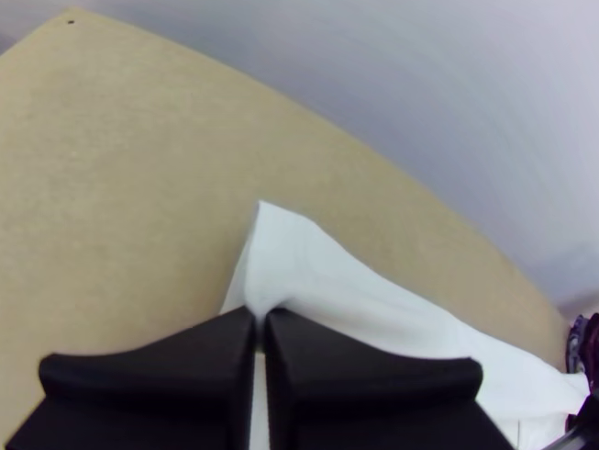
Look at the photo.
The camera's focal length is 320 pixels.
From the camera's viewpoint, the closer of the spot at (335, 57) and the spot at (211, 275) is the spot at (211, 275).
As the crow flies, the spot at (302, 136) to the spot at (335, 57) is 10 centimeters.
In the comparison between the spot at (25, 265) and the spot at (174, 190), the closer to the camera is the spot at (25, 265).
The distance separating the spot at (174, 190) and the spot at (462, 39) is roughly 28 centimeters.
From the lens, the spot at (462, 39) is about 23 centimeters away.
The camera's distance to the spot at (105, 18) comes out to 21 centimeters.
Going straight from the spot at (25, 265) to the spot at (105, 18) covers 24 centimeters.
